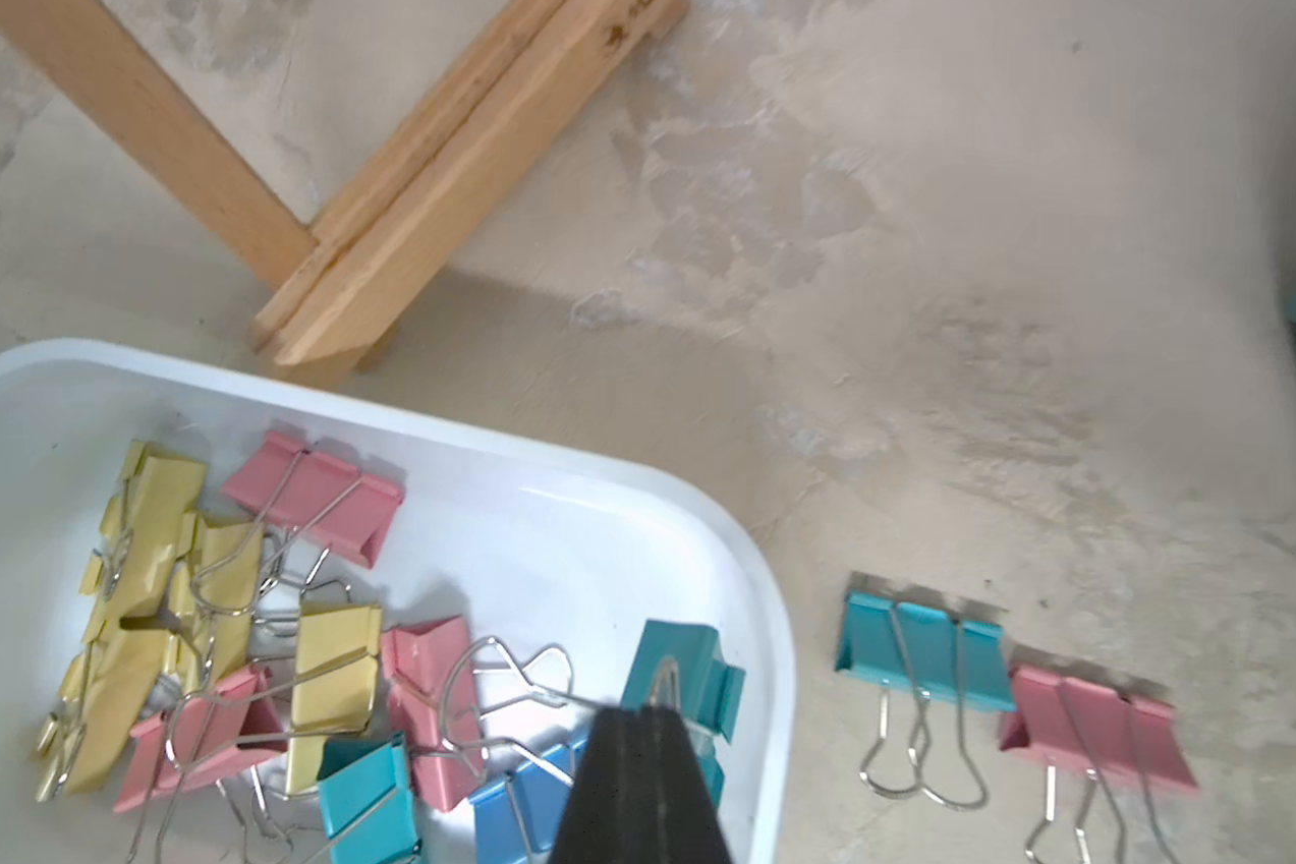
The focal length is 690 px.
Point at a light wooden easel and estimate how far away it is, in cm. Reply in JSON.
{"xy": [346, 269], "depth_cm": 19.6}
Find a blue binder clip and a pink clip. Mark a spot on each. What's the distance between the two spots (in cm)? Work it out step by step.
Blue binder clip: at (930, 654), depth ≈ 22.1 cm
Pink clip: at (353, 531), depth ≈ 22.8 cm
Gap in the image plane ≈ 19.2 cm
Depth gap = 22.8 - 22.1 = 0.7 cm
Total distance = √(gap in the image plane² + depth gap²) = √(19.2² + 0.7²) = 19.2 cm
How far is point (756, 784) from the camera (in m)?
0.175
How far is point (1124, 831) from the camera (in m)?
0.228
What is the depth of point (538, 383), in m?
0.249
